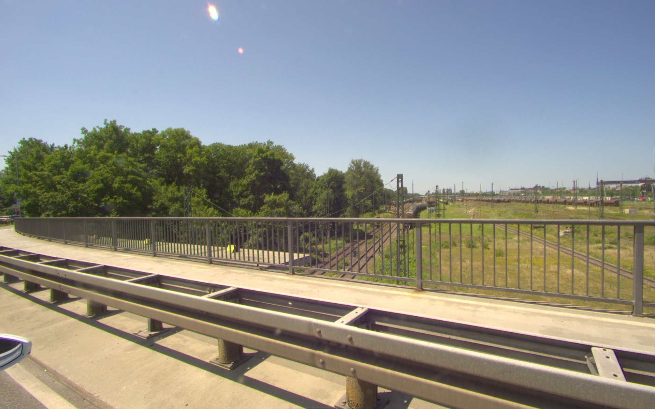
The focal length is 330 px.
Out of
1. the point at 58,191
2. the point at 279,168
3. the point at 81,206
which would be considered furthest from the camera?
the point at 279,168

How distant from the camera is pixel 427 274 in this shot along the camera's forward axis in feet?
124

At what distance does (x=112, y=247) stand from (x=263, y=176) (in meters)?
56.8

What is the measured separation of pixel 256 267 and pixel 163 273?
6.03 feet

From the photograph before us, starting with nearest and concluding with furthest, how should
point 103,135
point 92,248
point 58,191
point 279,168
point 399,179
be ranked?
point 92,248 → point 399,179 → point 58,191 → point 103,135 → point 279,168

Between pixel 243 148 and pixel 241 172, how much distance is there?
5170 mm

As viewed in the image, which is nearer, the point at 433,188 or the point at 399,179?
the point at 399,179

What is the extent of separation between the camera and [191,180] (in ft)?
213

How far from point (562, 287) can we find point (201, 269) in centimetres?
3844

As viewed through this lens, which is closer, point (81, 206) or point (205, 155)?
point (81, 206)

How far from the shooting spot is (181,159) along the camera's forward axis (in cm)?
6031

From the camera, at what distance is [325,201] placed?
255 ft

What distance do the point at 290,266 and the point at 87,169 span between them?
151ft

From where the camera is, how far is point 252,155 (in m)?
73.5

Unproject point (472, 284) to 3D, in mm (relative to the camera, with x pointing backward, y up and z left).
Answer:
(-36640, -7708, -15825)

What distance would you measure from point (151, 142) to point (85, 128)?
11754mm

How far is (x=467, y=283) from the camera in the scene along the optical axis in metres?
36.9

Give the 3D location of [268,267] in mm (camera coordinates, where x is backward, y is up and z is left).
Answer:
(-6694, -1087, 1185)

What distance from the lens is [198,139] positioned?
219 ft

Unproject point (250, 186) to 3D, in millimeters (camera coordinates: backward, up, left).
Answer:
(-68120, 4709, 15822)

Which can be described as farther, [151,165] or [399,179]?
[151,165]

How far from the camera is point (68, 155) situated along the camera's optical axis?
4272 centimetres

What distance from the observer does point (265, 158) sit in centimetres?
7033
